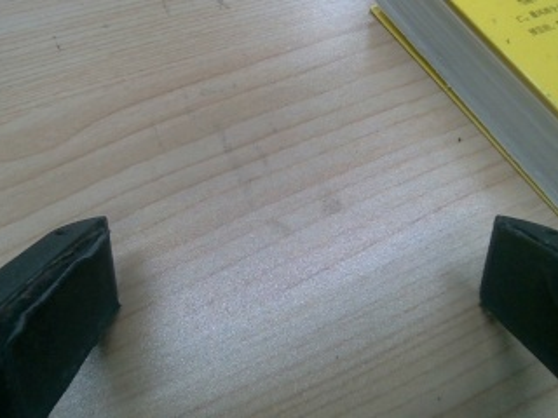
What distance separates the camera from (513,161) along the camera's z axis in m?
0.12

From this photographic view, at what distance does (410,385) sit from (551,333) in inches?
1.31

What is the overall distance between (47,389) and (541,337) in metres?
0.09

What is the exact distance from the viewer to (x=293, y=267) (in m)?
0.10

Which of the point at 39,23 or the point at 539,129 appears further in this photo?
the point at 39,23

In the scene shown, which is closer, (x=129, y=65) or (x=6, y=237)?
(x=6, y=237)

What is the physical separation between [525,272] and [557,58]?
0.227ft

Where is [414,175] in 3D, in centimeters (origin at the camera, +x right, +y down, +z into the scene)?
(4.1, -1.0, 11.7)

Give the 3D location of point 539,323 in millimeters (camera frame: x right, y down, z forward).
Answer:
(50, 22, 76)

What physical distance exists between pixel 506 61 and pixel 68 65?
0.14m

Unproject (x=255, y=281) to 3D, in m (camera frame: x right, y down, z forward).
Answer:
(-0.006, 0.019, 0.101)

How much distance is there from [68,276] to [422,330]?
83 mm

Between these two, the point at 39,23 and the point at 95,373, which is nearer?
the point at 95,373

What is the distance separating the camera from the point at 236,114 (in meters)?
0.12

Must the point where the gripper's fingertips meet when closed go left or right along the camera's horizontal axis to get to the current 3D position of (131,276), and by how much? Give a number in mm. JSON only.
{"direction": "left", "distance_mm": 43}

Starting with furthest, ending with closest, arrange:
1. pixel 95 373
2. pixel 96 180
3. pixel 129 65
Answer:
1. pixel 129 65
2. pixel 96 180
3. pixel 95 373

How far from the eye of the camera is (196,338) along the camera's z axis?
9.5 centimetres

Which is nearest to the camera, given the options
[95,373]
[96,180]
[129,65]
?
[95,373]

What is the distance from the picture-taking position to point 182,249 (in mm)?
104

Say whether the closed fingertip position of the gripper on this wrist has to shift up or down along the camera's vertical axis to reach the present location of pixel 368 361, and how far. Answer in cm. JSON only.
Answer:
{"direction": "down", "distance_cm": 3.0}

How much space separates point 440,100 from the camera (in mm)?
131

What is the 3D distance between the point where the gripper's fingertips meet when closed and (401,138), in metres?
0.05

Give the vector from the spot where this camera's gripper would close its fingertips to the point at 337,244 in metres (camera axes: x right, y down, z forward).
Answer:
(0.013, 0.002, -0.007)

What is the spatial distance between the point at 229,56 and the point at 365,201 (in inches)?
2.83

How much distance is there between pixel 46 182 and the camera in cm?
11.1

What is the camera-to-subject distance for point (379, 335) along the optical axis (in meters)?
0.10

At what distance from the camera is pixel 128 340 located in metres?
0.09
